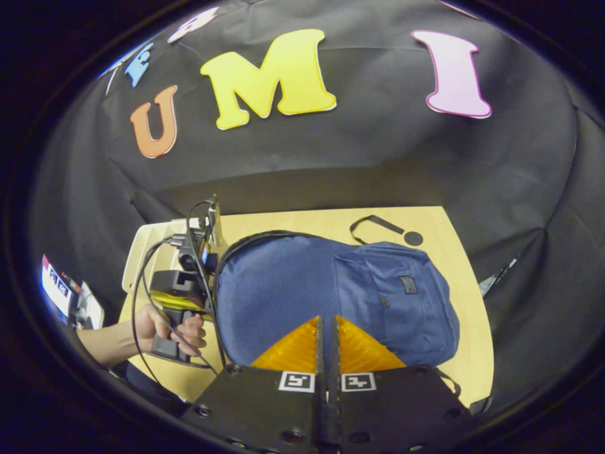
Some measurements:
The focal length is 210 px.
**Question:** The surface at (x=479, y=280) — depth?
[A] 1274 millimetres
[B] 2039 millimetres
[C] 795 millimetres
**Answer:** [C] 795 millimetres

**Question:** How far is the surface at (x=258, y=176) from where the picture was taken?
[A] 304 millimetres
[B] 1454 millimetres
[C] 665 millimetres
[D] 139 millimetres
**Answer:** [C] 665 millimetres

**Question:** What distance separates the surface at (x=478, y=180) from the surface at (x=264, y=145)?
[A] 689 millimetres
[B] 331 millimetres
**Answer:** [A] 689 millimetres

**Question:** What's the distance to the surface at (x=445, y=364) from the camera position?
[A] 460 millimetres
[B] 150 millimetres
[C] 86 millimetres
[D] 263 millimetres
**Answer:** [D] 263 millimetres

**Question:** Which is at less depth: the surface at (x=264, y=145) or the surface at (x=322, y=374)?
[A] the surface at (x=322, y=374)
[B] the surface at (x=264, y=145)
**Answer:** [A] the surface at (x=322, y=374)

